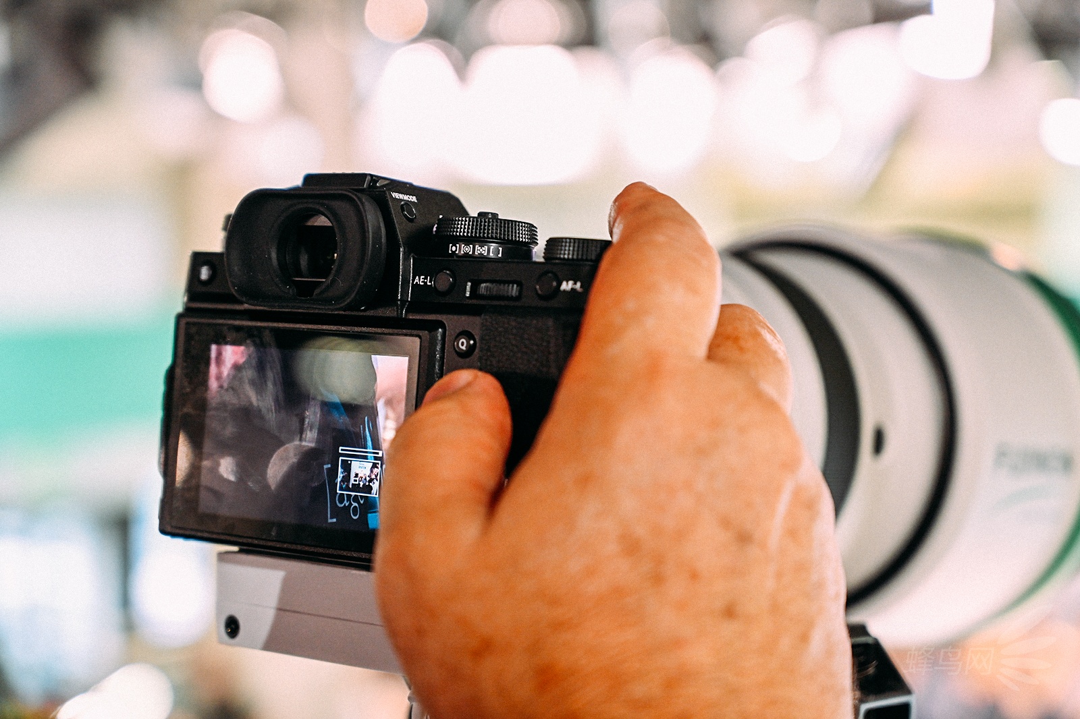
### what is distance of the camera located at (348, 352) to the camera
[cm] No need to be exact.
32 cm

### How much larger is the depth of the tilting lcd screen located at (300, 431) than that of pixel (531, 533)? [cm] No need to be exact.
10 cm

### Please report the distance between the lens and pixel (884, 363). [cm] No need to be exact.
39 cm

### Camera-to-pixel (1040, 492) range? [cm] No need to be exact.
40 cm

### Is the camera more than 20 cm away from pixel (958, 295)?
yes

